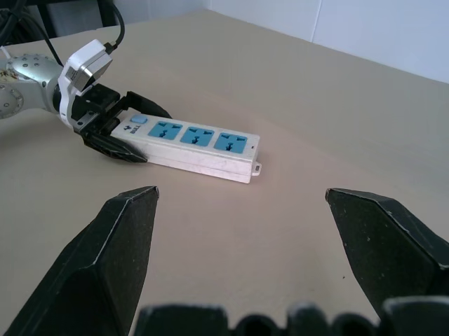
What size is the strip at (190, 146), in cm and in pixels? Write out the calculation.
Actual size: about 17.3 cm
Opposite edges: (112, 131), (256, 159)
Size in the image = sqrt((256 - 112)^2 + (159 - 131)^2) = 147 px
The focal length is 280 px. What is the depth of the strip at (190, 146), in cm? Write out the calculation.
Distance from the camera = focal length * actual size / size in the image = 280 * 17.3 / 147 = 33.0 cm
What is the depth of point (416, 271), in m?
0.061
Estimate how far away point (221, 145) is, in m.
0.318
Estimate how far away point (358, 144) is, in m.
0.390
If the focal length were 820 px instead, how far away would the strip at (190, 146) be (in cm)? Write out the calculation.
Distance from the camera = focal length * actual size / size in the image = 820 * 17.3 / 147 = 96.5 cm
